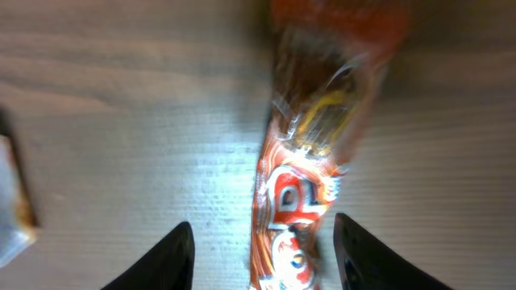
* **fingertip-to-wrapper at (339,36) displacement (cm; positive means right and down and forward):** (+3.2, -6.7, +3.5)
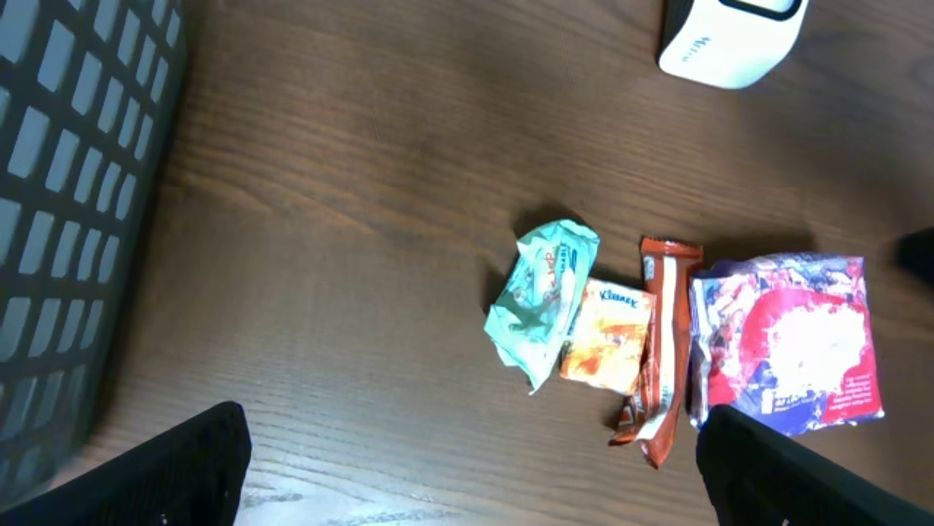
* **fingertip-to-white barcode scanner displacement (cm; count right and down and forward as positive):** (+18.8, -7.0, +31.2)
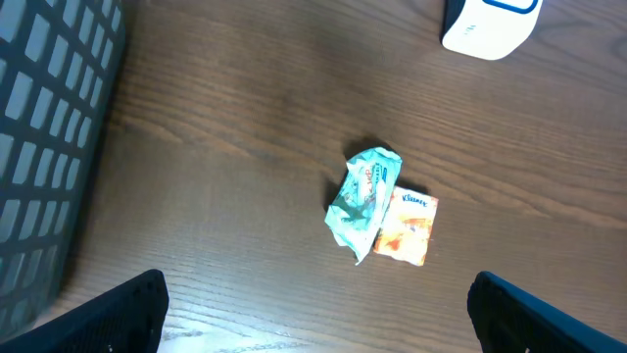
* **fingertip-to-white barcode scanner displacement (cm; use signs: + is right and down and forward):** (+19.5, -7.0, +32.6)
